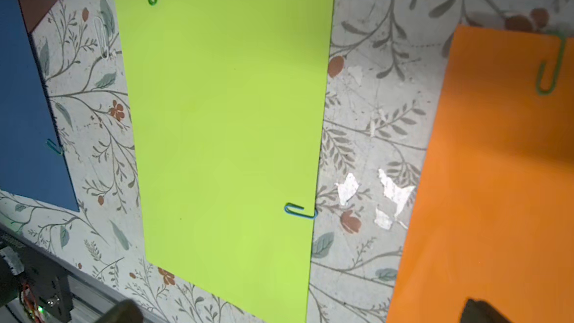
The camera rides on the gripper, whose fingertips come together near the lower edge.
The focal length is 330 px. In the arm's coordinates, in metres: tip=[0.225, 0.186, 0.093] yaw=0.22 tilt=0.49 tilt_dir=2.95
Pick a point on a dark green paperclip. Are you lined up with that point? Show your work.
Dark green paperclip: pixel (544, 92)
Spot straight below the gripper: (381, 195)
Offset right in the picture: about 0.060 m
Offset up in the picture: about 0.055 m
Picture right, in the arm's axes = (cos(yaw), sin(yaw)) = (cos(0.22), sin(0.22)) = (0.976, 0.218)
Picture up, in the arm's axes = (-sin(yaw), cos(yaw)) = (-0.218, 0.976)
Move = offset right * picture right + offset up * picture up = 0.060 * (0.976, 0.218) + 0.055 * (-0.218, 0.976) = (0.047, 0.067) m
Target = tip + move = (0.225, 0.186) + (0.047, 0.067) = (0.272, 0.253) m
Length of the move = sqrt(0.047^2 + 0.067^2) = 0.082 m
Lined up (within 0.02 m)? 0.082 >= 0.02, so no
